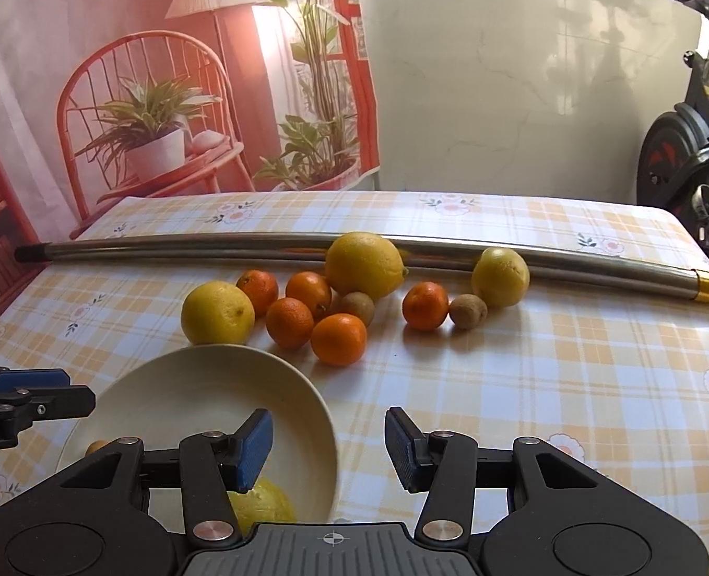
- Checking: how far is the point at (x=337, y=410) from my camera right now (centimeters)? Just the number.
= 24.4
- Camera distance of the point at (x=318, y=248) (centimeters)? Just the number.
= 35.9
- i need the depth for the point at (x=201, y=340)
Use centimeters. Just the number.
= 26.6
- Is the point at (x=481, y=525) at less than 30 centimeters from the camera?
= Yep.
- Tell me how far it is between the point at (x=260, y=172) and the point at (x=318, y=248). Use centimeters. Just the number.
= 70.1
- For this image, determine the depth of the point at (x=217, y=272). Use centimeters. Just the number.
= 38.5
